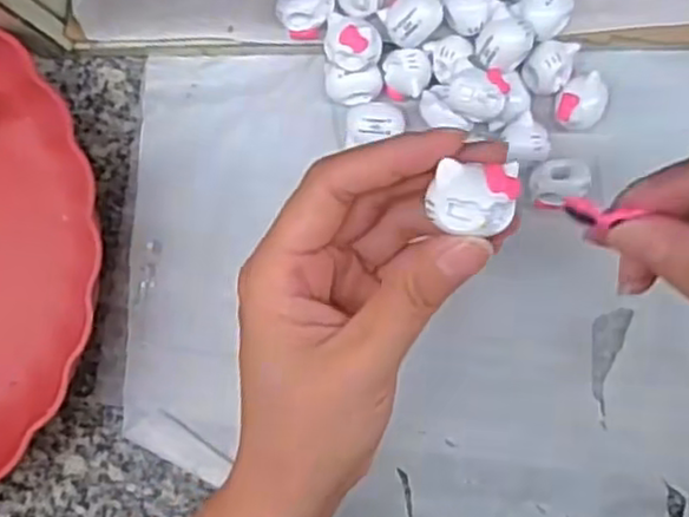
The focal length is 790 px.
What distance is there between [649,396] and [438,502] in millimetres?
105

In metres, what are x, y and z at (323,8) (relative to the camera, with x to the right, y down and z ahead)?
(-0.009, -0.106, 0.334)

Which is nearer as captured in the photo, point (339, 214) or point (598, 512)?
point (339, 214)

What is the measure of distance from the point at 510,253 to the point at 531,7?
0.105 m

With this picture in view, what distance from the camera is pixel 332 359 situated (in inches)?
8.98

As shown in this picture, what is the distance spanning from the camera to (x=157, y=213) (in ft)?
1.198

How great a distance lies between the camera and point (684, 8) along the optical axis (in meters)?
0.336

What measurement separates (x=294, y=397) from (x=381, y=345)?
3.0 centimetres

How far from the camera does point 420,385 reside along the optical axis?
0.353 m

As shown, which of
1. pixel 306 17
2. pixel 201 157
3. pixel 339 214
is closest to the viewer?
pixel 339 214

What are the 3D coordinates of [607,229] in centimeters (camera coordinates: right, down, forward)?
(7.3, -0.8, 21.8)

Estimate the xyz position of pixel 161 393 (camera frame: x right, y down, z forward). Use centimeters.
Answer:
(-8.6, 6.3, 36.9)

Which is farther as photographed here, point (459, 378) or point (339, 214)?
point (459, 378)

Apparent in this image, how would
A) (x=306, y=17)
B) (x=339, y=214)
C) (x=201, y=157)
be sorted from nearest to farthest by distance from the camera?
1. (x=339, y=214)
2. (x=306, y=17)
3. (x=201, y=157)

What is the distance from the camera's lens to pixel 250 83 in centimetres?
36.8

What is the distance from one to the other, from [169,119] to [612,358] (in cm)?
22.9

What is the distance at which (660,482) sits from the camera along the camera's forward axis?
1.122ft

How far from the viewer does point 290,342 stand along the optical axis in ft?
0.748

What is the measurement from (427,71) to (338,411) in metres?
0.169

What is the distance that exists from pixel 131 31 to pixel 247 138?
7.1 centimetres

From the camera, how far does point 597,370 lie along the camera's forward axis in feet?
1.134

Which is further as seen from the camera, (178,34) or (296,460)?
(178,34)

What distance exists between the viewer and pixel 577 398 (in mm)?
347
